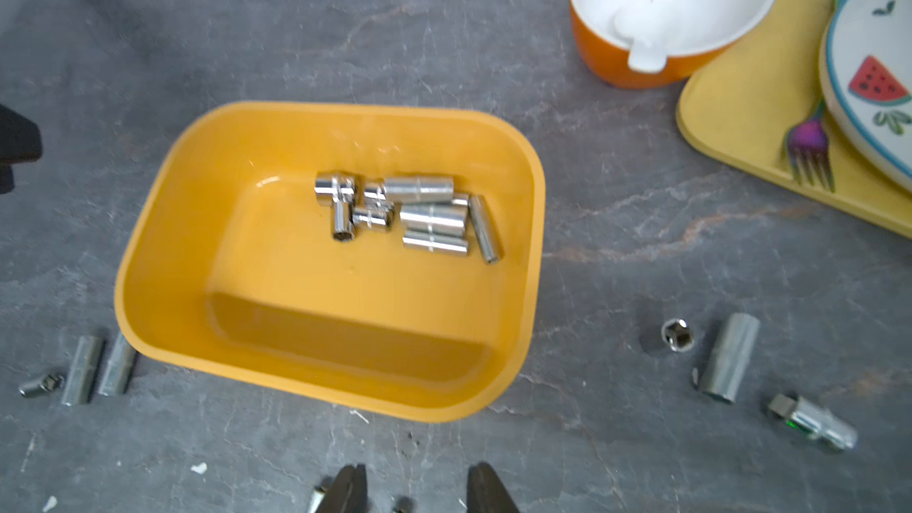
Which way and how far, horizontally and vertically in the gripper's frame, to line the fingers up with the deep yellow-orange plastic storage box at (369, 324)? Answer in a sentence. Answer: The alignment correction needed for the deep yellow-orange plastic storage box at (369, 324) in the end effector's frame is 0.033 m to the left and 0.040 m down.
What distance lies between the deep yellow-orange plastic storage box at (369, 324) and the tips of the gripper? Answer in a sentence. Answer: The gap from the gripper tips to the deep yellow-orange plastic storage box at (369, 324) is around 0.149 m.
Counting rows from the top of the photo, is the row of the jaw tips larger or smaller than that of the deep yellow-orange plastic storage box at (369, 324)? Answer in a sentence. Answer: The row number is larger for the jaw tips.
